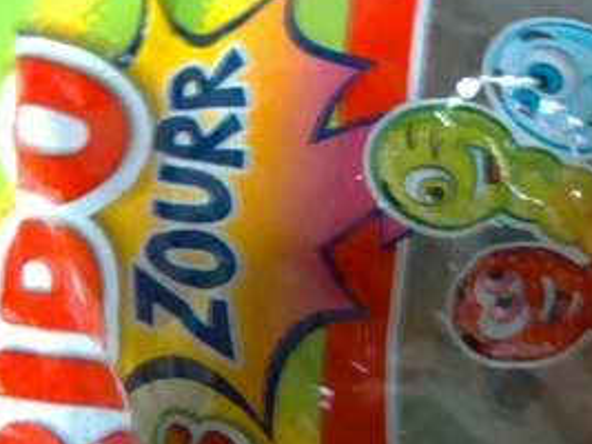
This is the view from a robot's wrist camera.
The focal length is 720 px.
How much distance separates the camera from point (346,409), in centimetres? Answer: 8.3
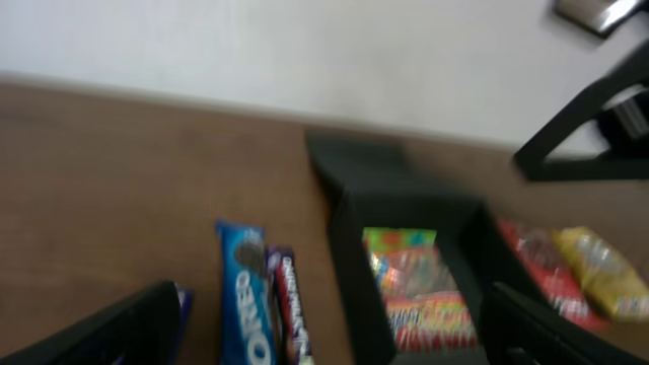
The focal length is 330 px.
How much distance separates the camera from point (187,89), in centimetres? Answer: 56.8
